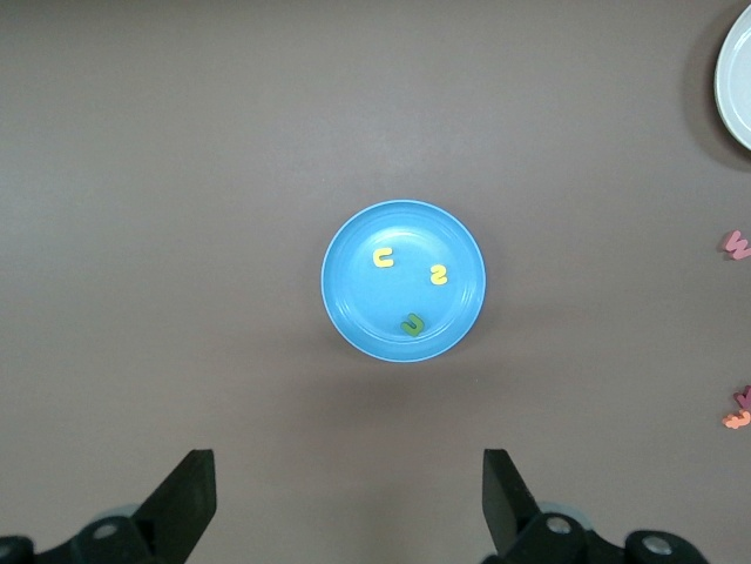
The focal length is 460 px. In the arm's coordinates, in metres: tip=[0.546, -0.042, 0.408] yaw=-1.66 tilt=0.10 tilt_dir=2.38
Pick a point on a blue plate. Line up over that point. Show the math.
Blue plate: at (403, 275)
Going straight down, the gripper lands at: (391, 282)
Error right in the image: about 0.014 m
Error up in the image: about 0.009 m
Image right, in the arm's axes = (cos(yaw), sin(yaw)) = (cos(-1.66), sin(-1.66)) = (-0.089, -0.996)
Image up, in the arm's axes = (-sin(yaw), cos(yaw)) = (0.996, -0.089)
Move = error right * image right + error up * image up = 0.014 * (-0.089, -0.996) + 0.009 * (0.996, -0.089) = (0.008, -0.015) m
Goal = tip + move = (0.546, -0.042) + (0.008, -0.015) = (0.554, -0.057) m
Distance to move = sqrt(0.008^2 + (-0.015)^2) = 0.017 m
Already lined up (within 0.02 m)? 0.017 < 0.02, so yes
